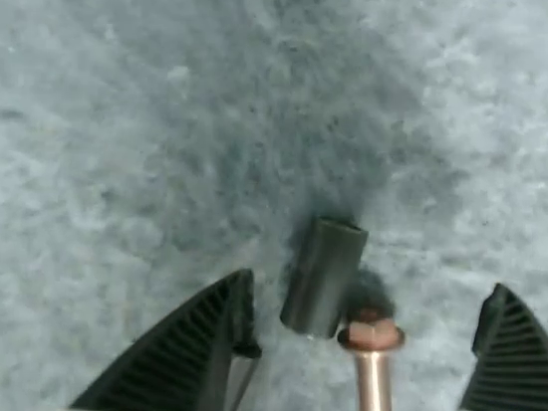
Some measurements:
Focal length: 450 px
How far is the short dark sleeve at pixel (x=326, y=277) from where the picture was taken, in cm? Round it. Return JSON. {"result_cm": 13}
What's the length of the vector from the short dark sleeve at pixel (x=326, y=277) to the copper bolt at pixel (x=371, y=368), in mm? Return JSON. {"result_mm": 32}
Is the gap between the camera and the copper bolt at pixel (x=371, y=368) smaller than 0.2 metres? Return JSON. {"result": true}
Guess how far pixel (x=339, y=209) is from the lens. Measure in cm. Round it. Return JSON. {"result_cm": 14}
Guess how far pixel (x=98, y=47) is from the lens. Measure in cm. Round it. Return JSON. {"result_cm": 14}
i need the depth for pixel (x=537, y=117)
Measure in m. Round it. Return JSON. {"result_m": 0.14}
